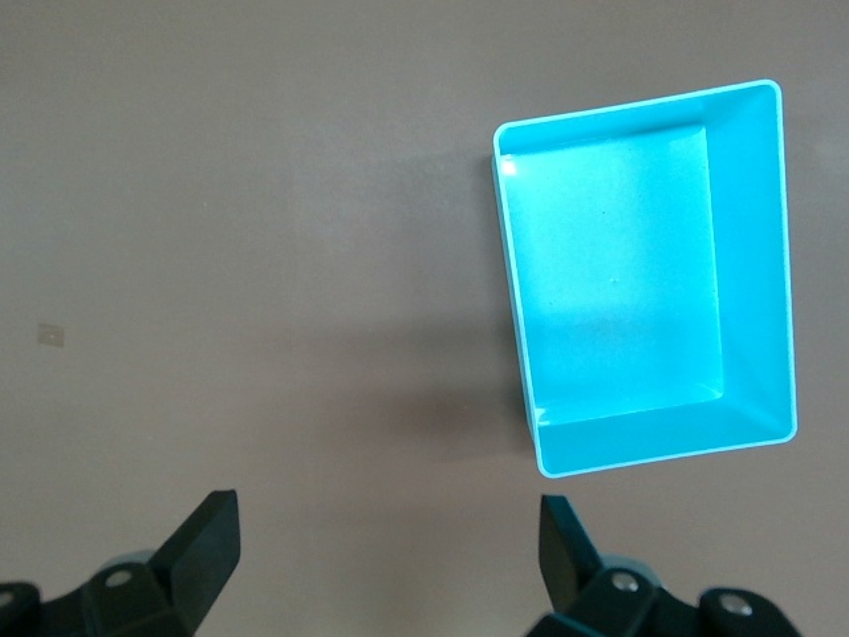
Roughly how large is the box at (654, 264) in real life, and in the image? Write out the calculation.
Physical size ≈ 32.5 cm
Edges: (633, 104), (681, 457)
Size in the image = √((681 − 633)² + (457 − 104)²) = 356 px
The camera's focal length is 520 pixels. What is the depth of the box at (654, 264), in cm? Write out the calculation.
Depth = focal length × physical size ÷ size in the image = 520 × 32.5 ÷ 356 = 47.5 cm
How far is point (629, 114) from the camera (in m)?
0.46
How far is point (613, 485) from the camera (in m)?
0.58
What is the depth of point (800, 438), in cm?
56.9
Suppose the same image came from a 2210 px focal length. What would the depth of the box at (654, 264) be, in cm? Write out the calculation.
Depth = focal length × physical size ÷ size in the image = 2210 × 32.5 ÷ 356 = 201.8 cm
